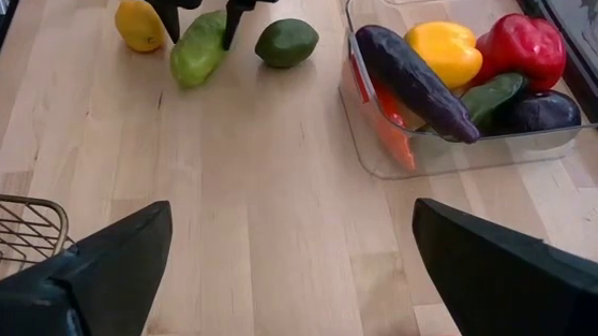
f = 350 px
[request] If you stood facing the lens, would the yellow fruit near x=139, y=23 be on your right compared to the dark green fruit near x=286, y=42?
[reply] yes
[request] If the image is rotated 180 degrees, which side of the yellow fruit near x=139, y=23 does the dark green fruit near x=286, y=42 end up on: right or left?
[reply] left
